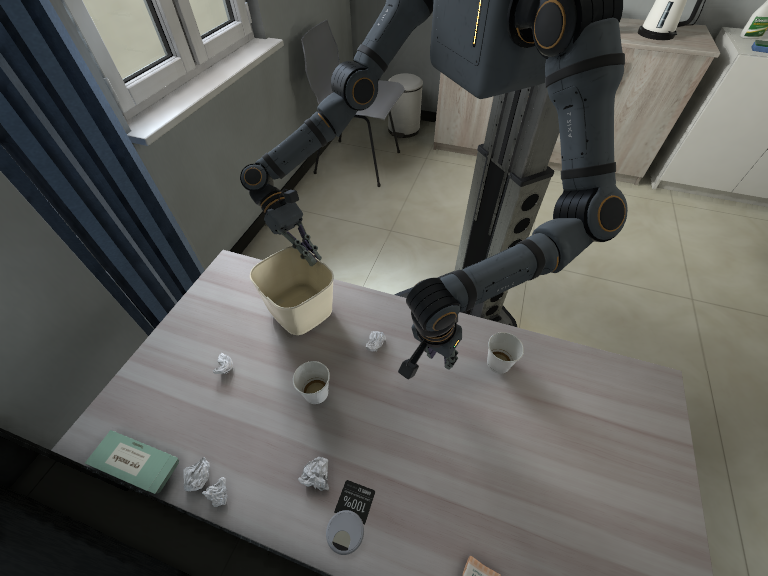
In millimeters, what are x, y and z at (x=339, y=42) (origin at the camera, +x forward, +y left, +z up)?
(2663, 307, 1696)

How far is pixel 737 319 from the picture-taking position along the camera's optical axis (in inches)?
73.19

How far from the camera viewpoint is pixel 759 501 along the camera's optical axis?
136.7 centimetres

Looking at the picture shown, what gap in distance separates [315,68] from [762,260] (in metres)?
2.719

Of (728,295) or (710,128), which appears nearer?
(728,295)

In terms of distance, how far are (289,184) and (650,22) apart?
216.8 cm

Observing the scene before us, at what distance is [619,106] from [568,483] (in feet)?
7.516

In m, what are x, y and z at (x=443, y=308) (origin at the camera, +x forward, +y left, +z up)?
(0.559, -0.086, -0.030)

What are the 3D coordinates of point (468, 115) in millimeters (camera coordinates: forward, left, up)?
(2543, -557, 1138)

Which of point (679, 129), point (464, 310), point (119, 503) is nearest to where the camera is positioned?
point (464, 310)

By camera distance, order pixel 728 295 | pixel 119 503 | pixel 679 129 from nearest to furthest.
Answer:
pixel 119 503 → pixel 728 295 → pixel 679 129

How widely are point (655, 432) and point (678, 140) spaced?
227.8cm

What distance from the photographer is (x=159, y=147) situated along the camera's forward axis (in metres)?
1.497

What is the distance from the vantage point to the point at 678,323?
6.060 feet

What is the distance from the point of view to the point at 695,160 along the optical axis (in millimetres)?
2286

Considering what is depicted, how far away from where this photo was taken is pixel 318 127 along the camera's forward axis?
2.989ft

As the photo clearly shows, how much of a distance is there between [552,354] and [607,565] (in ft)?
1.316

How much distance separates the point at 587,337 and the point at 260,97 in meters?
2.017

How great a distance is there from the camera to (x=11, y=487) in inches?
55.75

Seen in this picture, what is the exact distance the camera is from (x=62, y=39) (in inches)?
37.44

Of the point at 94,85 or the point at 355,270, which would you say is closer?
the point at 94,85

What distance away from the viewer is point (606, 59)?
55.4 cm
